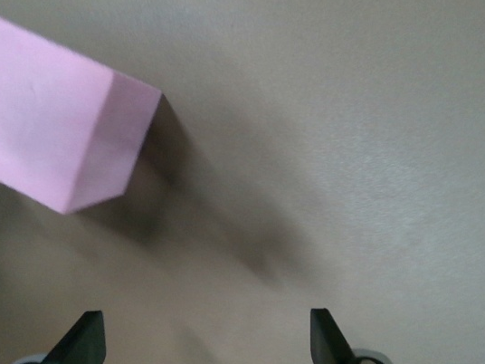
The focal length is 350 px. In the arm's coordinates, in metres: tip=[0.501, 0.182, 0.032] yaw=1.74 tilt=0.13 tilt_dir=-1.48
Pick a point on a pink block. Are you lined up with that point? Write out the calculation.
Pink block: pixel (51, 123)
Going straight down, the gripper lands at: (220, 282)
Error right in the picture ≈ -0.058 m
Error up in the picture ≈ 0.088 m
Picture right, in the arm's axes = (cos(yaw), sin(yaw)) = (cos(1.74), sin(1.74)) = (-0.168, 0.986)
Picture up, in the arm's axes = (-sin(yaw), cos(yaw)) = (-0.986, -0.168)
Move = error right × picture right + error up × picture up = -0.058 × (-0.168, 0.986) + 0.088 × (-0.986, -0.168) = (-0.077, -0.072) m
New position = tip + move = (0.501, 0.182) + (-0.077, -0.072) = (0.424, 0.110) m
Length of the move = √((-0.077)² + (-0.072)²) = 0.105 m
Lined up (within 0.02 m)? 0.105 ≥ 0.02, so no
